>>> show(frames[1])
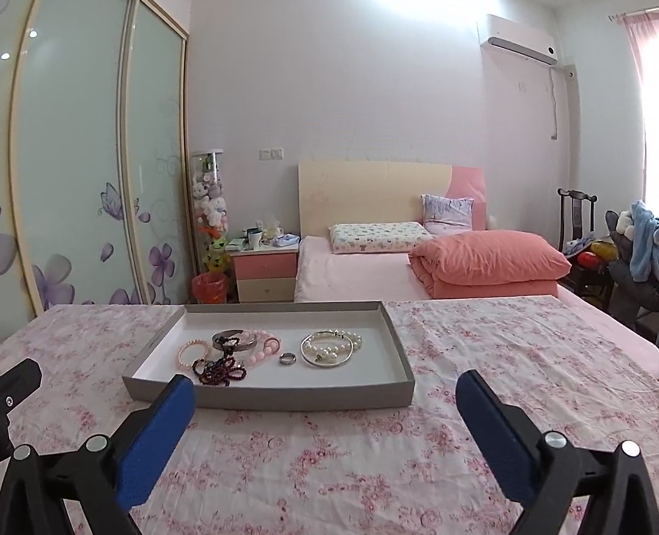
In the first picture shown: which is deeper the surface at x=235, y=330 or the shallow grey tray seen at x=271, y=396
surface at x=235, y=330
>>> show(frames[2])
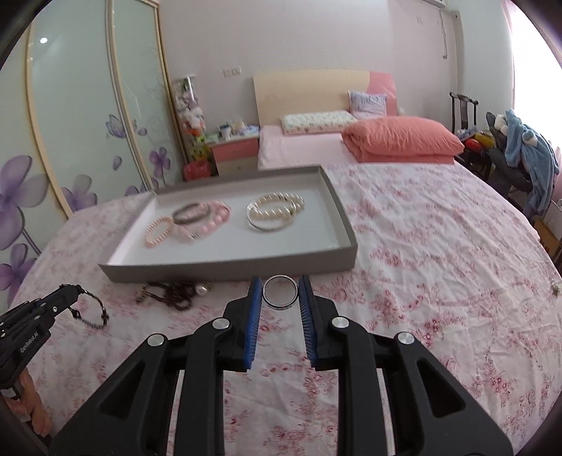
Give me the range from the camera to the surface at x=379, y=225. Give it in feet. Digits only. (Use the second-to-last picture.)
7.3
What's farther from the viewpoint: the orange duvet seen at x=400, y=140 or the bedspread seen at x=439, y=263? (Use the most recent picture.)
orange duvet
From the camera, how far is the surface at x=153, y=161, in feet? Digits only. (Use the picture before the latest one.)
5.6
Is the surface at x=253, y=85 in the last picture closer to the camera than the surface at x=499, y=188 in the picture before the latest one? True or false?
true
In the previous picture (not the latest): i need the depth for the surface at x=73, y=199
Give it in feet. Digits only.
3.3
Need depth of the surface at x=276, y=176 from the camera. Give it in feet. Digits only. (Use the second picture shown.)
1.2
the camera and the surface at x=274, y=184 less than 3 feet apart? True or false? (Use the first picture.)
false
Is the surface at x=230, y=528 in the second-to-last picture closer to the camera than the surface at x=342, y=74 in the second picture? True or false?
true
